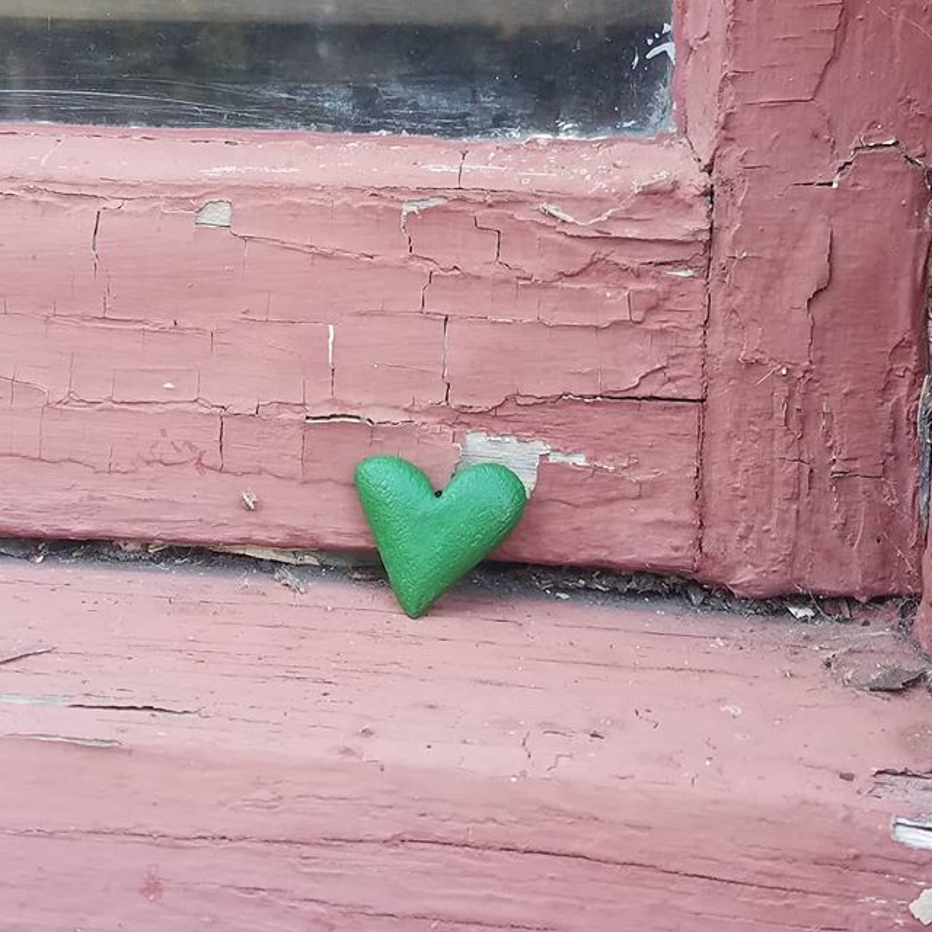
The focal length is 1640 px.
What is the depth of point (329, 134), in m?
0.411
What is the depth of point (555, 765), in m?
0.337
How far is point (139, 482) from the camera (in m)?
0.409
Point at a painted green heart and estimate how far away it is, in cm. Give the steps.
Location: (436, 523)
Endpoints: (376, 539), (526, 498)
Size in the image = √((526 − 376)² + (539 − 498)²) = 156 px
Actual size ≈ 3.7 cm
Distance = focal length × actual size / size in the image = 1640 × 3.7 / 156 = 38.9 cm
